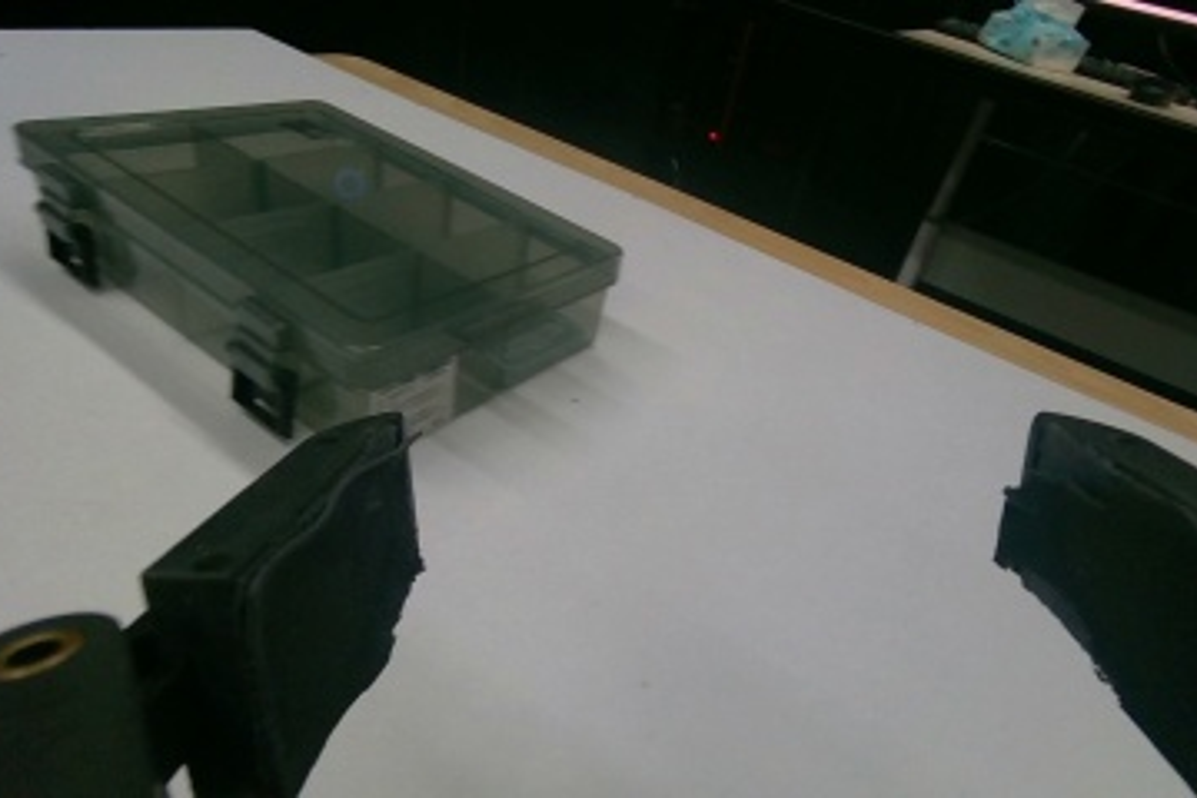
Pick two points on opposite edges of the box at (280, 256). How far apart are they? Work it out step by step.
Actual size ≈ 21.2 cm
Edge pixels: (17, 128), (528, 378)
Size in pixels = √((528 − 17)² + (378 − 128)²) = 569 px
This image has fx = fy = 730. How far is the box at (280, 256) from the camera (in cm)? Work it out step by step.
Distance = focal length × actual size ÷ size in pixels = 730 × 21.2 ÷ 569 = 27.2 cm
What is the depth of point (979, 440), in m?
0.331
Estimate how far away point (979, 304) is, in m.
1.684
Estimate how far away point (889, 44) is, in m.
1.065
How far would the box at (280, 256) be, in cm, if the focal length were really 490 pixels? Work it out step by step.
Distance = focal length × actual size ÷ size in pixels = 490 × 21.2 ÷ 569 = 18.3 cm
